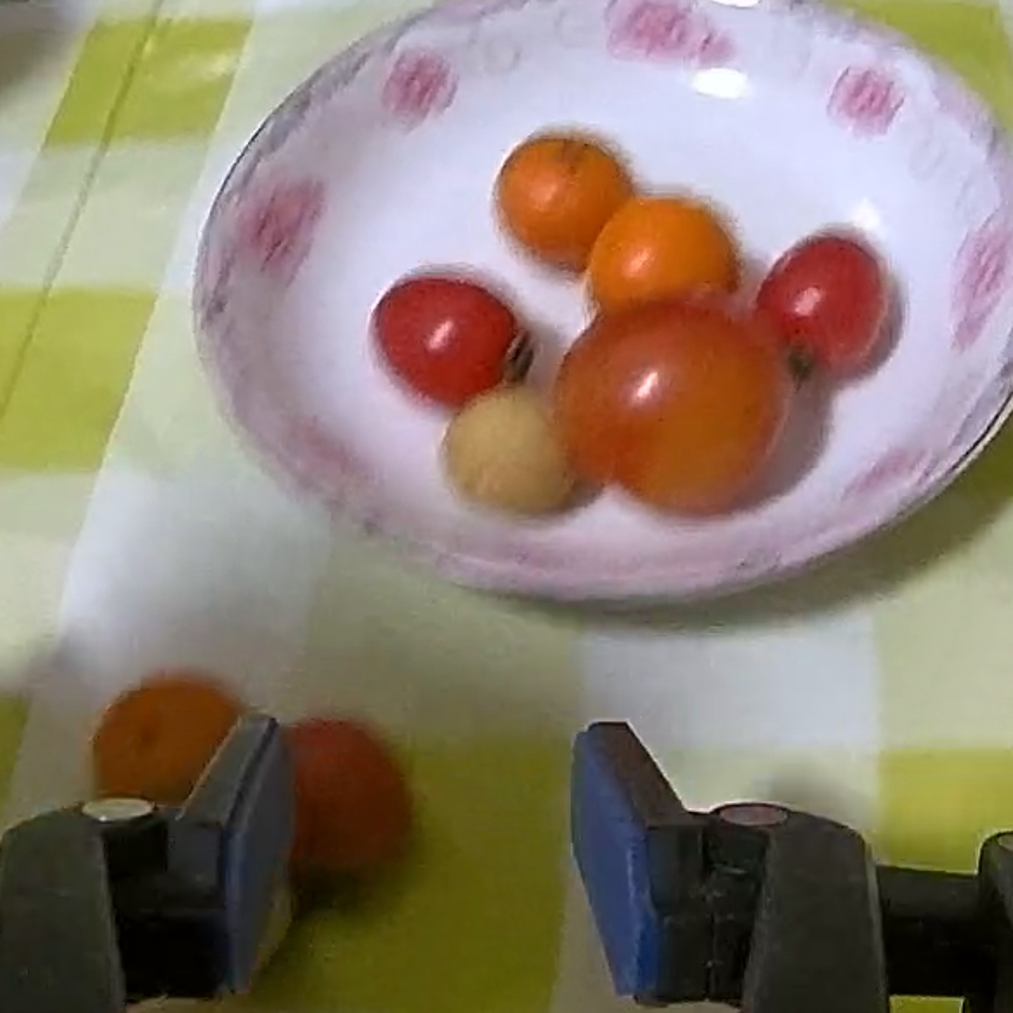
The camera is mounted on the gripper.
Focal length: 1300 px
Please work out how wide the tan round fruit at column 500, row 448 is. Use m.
Somewhere near 0.022 m.

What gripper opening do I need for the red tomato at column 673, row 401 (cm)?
Around 4.1 cm, I'd say.

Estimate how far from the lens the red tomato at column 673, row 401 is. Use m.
It's roughly 0.226 m from the lens.

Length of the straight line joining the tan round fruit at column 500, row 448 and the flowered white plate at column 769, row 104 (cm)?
It comes to 12.9 cm.

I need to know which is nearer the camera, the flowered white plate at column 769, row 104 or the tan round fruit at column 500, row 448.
The tan round fruit is closer to the camera.

